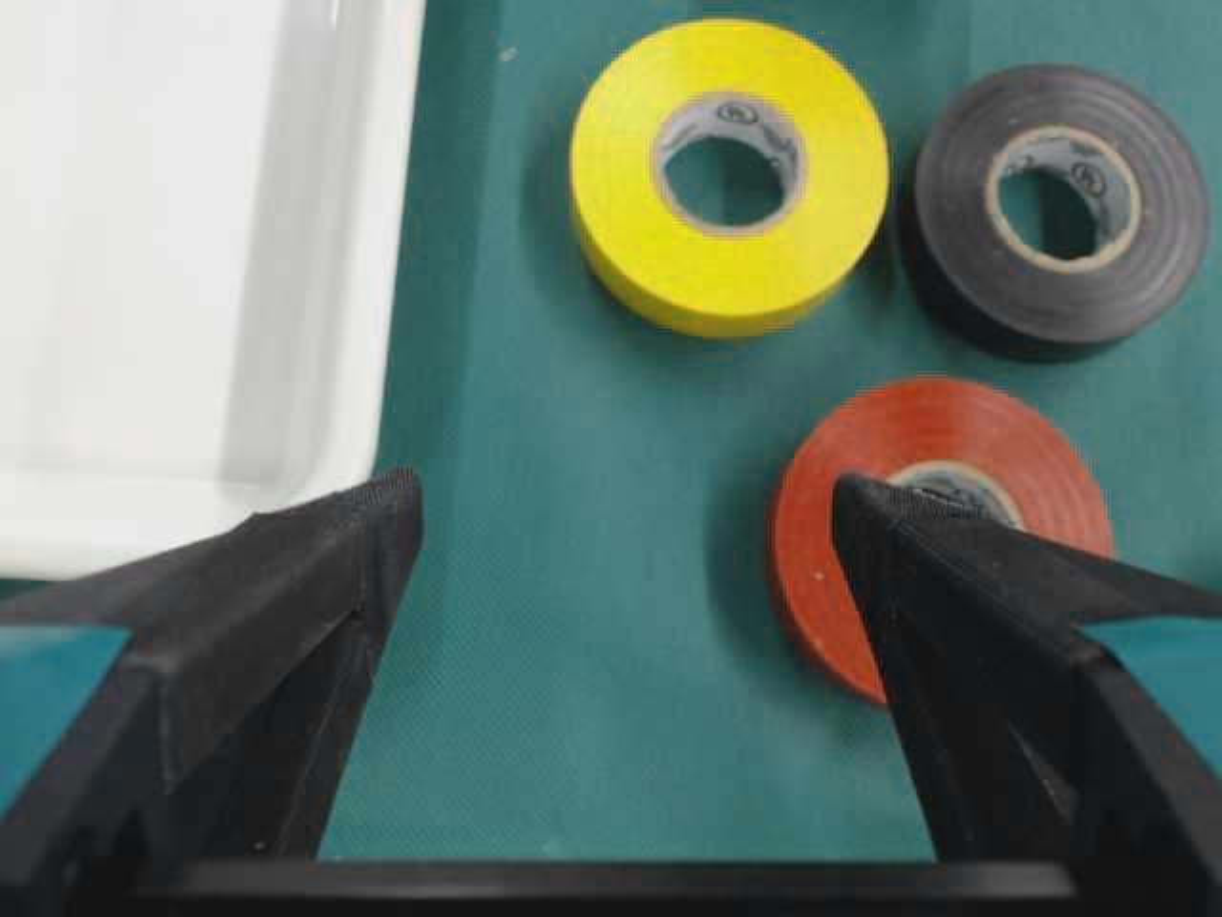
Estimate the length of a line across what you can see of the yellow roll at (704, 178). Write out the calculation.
True size ≈ 7.4 cm
Edges: (571, 178), (886, 178)
Size in pixels = 886 - 571 = 315 px
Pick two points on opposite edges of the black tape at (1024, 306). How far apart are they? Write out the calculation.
True size ≈ 7.2 cm
Edges: (1056, 65), (1056, 358)
Size in pixels = 358 - 65 = 293 px
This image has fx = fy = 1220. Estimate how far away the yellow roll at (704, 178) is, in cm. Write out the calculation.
Distance = focal length × true size / size in pixels = 1220 × 7.4 / 315 = 28.7 cm
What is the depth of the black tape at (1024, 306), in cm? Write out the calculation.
Distance = focal length × true size / size in pixels = 1220 × 7.2 / 293 = 30.0 cm
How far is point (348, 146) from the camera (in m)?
0.272
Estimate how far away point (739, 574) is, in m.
0.280
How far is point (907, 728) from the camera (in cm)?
13.9
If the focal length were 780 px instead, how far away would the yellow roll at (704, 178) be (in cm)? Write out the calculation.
Distance = focal length × true size / size in pixels = 780 × 7.4 / 315 = 18.3 cm
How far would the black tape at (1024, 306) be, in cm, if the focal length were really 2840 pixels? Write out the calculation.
Distance = focal length × true size / size in pixels = 2840 × 7.2 / 293 = 69.8 cm
